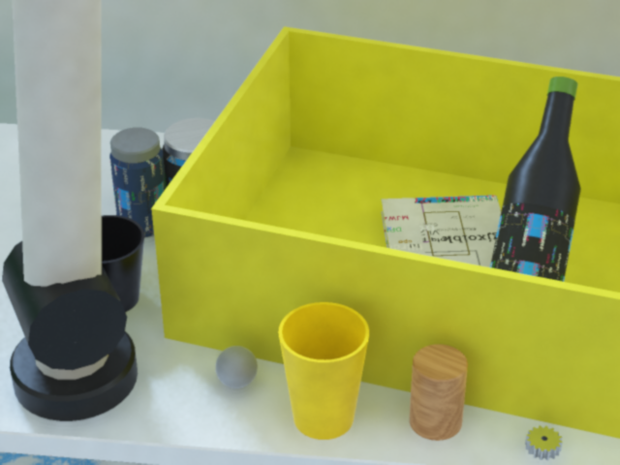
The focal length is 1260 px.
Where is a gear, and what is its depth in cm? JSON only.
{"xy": [543, 443], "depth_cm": 120.2}
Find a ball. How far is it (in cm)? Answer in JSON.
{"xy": [236, 366], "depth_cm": 125.4}
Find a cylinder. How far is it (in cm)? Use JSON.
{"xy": [438, 391], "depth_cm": 118.1}
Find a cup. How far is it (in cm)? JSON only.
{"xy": [324, 381], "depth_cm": 116.3}
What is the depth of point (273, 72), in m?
1.51
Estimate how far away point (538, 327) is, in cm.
117.5
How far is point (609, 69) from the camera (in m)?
1.70
